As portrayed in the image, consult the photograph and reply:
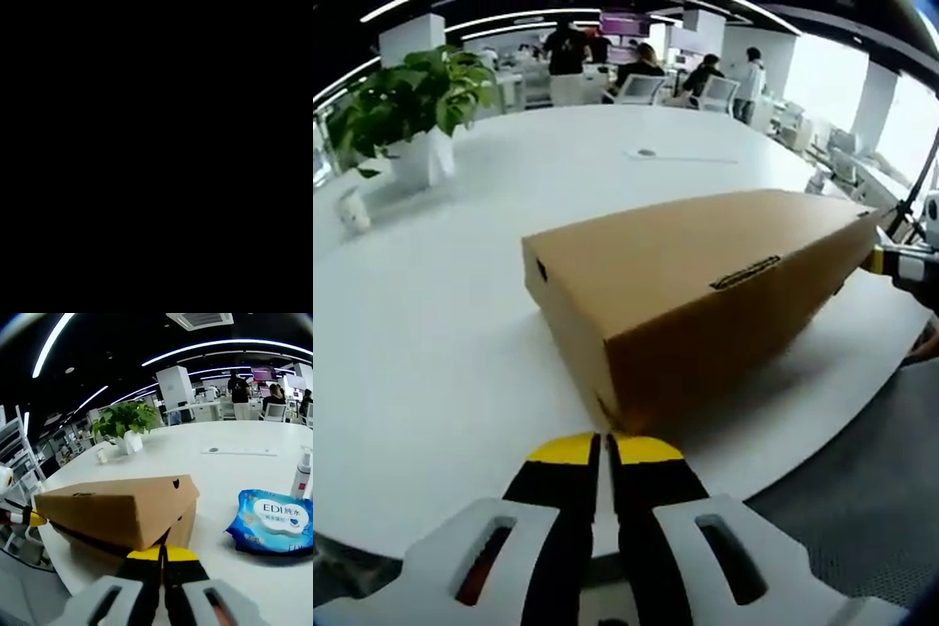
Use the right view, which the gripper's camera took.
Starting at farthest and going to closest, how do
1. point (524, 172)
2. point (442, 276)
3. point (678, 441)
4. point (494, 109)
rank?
1. point (494, 109)
2. point (524, 172)
3. point (442, 276)
4. point (678, 441)

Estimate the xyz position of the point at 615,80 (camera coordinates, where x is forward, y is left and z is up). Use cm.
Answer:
(191.5, 5.7, 218.7)

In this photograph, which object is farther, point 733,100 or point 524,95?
point 733,100

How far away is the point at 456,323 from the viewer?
0.247 meters

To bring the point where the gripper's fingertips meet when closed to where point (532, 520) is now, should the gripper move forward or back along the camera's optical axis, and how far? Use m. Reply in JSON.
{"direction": "back", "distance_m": 0.072}

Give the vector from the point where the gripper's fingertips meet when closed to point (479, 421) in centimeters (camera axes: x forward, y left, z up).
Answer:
(7.0, 11.0, -4.2)

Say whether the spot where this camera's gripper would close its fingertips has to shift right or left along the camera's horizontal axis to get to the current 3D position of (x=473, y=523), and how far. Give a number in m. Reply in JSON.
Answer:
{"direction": "left", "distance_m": 0.026}

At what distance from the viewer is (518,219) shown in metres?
0.355

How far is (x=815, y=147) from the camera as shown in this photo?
9.654 ft

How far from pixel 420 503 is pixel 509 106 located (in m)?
3.516

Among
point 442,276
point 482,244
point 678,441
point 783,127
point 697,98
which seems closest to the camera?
point 678,441

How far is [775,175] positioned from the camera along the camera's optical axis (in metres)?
0.576

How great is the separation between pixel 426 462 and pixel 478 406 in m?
0.074

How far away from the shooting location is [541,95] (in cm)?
219.1

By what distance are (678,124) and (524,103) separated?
255.3 cm

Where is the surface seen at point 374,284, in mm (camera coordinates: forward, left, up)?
(263, 346, 39)

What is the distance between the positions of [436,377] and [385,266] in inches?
8.94

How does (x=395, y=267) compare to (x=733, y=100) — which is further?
(x=733, y=100)

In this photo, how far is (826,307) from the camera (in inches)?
12.32

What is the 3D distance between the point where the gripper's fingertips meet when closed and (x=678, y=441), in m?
0.114

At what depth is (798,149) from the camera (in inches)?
125.06

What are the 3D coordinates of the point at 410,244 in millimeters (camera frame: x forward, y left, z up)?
(313, 323, 104)

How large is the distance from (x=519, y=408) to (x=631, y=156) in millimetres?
518

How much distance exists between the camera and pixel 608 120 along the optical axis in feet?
2.291

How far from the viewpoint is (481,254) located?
307 millimetres

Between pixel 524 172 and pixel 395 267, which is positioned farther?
pixel 524 172

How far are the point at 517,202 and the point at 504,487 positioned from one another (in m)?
0.385
